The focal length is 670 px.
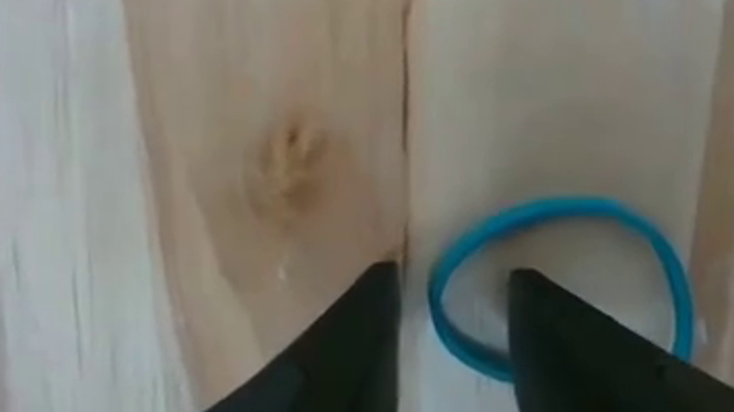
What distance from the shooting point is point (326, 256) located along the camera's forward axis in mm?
91

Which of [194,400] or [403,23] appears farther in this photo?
[194,400]

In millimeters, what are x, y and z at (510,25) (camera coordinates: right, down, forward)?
(17, -21, 77)

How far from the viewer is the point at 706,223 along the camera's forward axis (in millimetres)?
85

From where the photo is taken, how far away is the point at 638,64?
0.254 feet

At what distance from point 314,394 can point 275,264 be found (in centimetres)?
2.8

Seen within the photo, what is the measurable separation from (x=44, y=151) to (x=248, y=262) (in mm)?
30

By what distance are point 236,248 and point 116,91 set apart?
2.5cm

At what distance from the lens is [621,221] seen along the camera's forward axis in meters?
0.09

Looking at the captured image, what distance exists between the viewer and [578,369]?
7.2cm

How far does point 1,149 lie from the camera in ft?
0.29

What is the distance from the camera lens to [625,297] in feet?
0.30

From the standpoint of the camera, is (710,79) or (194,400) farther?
(194,400)

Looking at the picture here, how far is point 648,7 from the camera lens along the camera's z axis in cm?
7.5

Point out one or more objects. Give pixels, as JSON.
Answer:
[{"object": "small blue rubber band", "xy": [574, 207]}]

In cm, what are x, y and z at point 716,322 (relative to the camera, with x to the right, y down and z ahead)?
(4.8, 1.6, 9.1)
